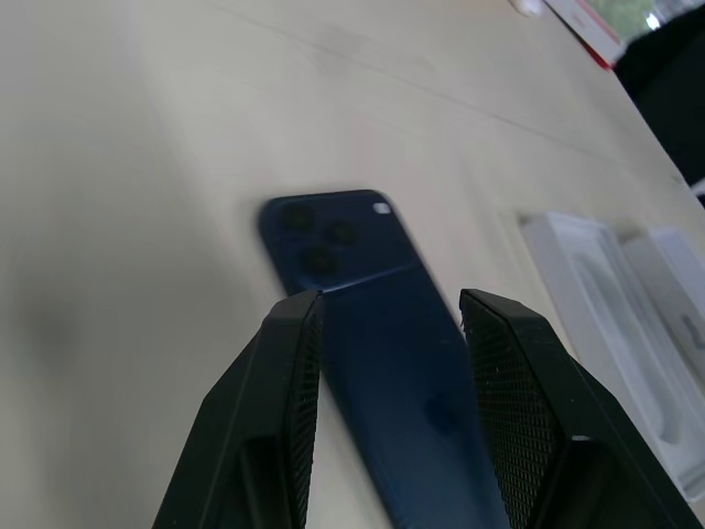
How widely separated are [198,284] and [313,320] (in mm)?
70

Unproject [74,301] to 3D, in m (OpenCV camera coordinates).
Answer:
(-0.078, 0.009, 0.119)

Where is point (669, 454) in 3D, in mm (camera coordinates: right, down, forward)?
(191, 113, 260)

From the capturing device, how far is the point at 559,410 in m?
0.061

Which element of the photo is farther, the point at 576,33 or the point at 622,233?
the point at 576,33

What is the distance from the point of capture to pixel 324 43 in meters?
0.257

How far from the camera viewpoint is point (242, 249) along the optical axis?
0.520 ft

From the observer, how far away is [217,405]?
0.065 m

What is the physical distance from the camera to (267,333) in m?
0.076

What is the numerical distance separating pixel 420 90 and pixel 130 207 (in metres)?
0.219

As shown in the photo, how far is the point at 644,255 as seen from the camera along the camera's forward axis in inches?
14.77

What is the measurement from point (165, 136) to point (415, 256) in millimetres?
116

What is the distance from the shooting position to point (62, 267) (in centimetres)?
12.1

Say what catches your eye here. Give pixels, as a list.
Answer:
- phone (379, 331)

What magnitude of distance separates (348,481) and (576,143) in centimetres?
41.5

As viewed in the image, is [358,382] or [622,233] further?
[622,233]

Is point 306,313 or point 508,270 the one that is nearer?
point 306,313

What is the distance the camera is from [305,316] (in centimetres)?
8.2
